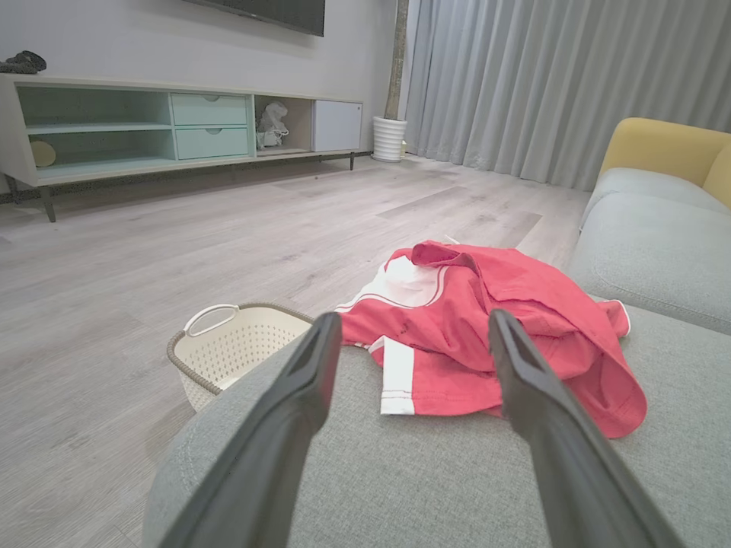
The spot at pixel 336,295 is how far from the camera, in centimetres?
117.9 centimetres from the camera.
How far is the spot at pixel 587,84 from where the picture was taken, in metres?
I'd estimate 3.112 metres.
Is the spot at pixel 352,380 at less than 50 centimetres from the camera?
Yes.
